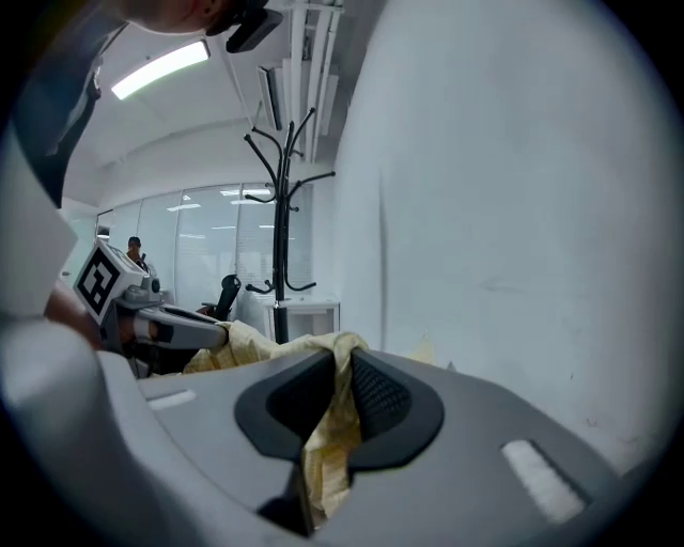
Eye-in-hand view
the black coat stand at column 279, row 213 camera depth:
54.1 cm
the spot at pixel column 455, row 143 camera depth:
25.5 cm
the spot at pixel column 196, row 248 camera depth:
188.4 cm
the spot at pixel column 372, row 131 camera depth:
69.8 cm
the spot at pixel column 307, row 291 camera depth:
216.6 cm
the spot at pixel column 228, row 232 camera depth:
198.3 cm
